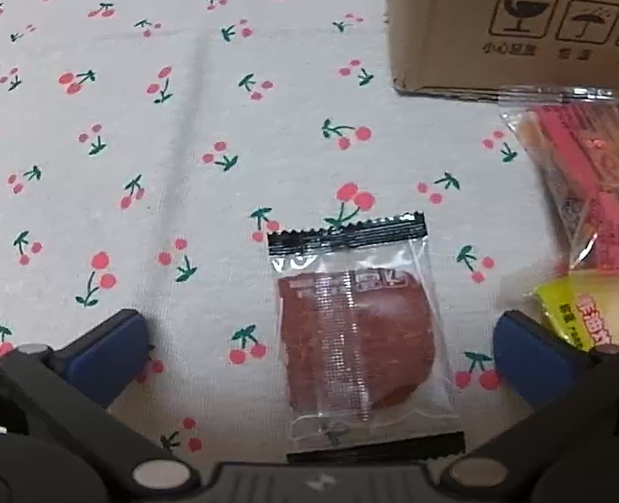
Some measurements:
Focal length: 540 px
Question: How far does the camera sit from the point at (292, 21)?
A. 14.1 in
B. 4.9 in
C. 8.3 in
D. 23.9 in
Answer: C. 8.3 in

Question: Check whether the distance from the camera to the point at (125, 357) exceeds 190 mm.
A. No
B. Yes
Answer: A. No

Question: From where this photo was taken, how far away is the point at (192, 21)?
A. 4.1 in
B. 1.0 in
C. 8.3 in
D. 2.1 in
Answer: C. 8.3 in

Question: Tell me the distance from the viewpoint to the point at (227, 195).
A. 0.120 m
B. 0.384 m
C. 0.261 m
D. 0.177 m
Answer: D. 0.177 m

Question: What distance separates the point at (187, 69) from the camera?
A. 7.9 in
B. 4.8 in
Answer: A. 7.9 in

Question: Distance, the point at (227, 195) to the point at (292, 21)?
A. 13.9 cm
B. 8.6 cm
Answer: B. 8.6 cm

